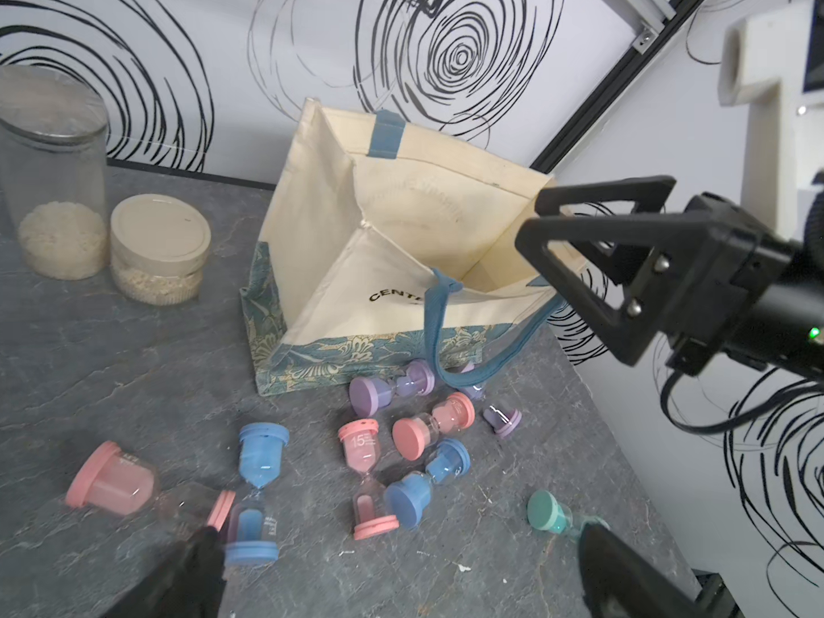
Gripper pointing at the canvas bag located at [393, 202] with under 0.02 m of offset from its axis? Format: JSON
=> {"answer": true}
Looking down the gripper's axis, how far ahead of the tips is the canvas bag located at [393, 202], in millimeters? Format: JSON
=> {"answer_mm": 377}
